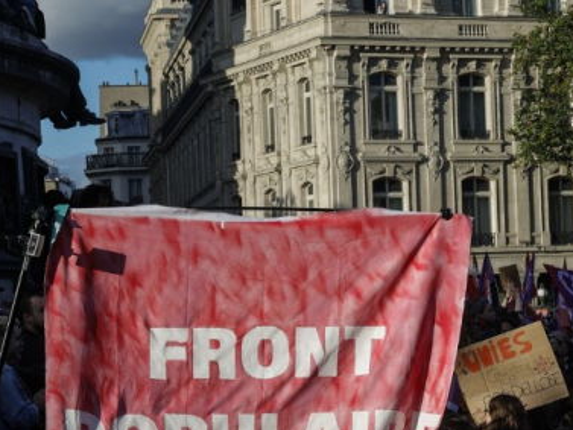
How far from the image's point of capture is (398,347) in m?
8.16

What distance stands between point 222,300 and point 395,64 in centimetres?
5159

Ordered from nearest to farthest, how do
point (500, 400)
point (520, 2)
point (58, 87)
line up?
point (500, 400) < point (58, 87) < point (520, 2)

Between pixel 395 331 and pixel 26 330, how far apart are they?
3.87 m

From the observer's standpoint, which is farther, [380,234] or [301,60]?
[301,60]

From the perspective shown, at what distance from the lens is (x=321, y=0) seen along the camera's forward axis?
59.3m

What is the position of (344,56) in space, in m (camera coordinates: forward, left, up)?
(58.74, -1.87, 5.10)

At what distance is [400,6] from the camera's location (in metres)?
59.7

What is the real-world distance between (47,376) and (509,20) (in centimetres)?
5308

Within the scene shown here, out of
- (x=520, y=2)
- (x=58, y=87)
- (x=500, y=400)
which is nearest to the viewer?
(x=500, y=400)

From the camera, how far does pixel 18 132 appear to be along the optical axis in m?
18.2

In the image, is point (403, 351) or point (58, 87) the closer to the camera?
point (403, 351)

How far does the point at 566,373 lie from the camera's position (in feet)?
52.1

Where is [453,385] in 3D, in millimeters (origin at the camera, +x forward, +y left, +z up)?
(11082, -1025, -1043)

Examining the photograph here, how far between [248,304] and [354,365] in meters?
0.55

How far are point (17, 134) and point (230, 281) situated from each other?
1040 cm

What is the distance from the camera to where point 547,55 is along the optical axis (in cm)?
5042

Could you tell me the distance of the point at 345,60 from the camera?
193ft

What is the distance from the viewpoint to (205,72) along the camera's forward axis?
6925cm

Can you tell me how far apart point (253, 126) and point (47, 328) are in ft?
186

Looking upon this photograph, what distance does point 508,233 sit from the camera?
59757 millimetres

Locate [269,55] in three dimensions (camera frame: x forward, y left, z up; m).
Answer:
(62.16, 0.57, 5.44)

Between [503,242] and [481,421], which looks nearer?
[481,421]
